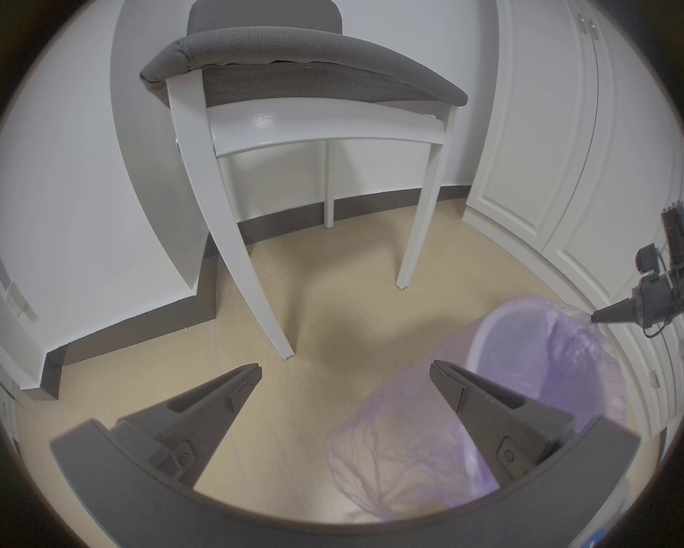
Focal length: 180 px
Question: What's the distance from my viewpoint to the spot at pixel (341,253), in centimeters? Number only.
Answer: 58.4

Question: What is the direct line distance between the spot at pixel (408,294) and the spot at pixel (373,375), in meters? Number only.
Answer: 0.231

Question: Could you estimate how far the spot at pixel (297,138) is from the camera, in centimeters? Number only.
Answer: 13.2

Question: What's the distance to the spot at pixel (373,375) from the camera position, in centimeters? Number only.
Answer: 32.6

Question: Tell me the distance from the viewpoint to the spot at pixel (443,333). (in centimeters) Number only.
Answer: 38.6

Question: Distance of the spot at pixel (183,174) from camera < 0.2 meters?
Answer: no

